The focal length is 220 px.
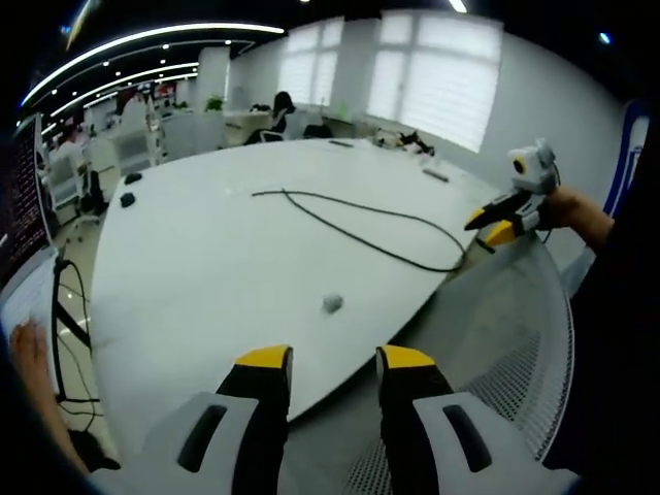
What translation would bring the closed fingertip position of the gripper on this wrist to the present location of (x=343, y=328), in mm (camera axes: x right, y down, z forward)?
(14, 64, 208)

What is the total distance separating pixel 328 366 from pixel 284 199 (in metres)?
0.479

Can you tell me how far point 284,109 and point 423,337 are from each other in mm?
2561

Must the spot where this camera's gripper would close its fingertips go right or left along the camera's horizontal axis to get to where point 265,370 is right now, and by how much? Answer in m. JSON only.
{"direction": "left", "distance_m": 0.031}

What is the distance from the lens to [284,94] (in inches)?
79.83

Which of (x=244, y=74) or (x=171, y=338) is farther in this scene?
(x=244, y=74)

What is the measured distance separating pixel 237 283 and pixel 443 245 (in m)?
0.524

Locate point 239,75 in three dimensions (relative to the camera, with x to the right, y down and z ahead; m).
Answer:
(-2.194, -4.096, 3.581)

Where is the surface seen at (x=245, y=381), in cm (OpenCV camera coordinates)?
(-3.4, 5.1, 6.9)

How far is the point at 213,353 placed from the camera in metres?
0.249

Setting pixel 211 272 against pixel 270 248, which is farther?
pixel 270 248

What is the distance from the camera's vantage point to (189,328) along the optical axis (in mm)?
266

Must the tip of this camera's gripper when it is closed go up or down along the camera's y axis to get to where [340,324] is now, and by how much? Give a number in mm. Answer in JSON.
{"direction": "down", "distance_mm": 59}

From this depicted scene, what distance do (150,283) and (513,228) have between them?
0.609m

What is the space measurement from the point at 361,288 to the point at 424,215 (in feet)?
1.409

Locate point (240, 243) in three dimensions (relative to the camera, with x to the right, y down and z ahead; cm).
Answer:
(-19.6, -1.2, 43.7)

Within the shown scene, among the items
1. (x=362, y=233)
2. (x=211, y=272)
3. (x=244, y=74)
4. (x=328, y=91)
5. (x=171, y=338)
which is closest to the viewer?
(x=171, y=338)

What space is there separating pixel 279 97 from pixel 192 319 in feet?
8.515

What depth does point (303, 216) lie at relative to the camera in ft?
1.831

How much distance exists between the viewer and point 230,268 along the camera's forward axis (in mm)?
378

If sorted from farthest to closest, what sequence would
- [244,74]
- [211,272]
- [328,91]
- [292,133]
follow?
[244,74] > [328,91] > [292,133] > [211,272]

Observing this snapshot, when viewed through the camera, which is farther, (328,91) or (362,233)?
(328,91)

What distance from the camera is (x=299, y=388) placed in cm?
23.9

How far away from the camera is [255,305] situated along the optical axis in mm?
328

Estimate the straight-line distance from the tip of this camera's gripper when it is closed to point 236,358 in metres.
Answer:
0.214

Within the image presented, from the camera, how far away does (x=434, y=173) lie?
1.124m

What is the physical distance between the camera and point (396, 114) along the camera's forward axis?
2.149m
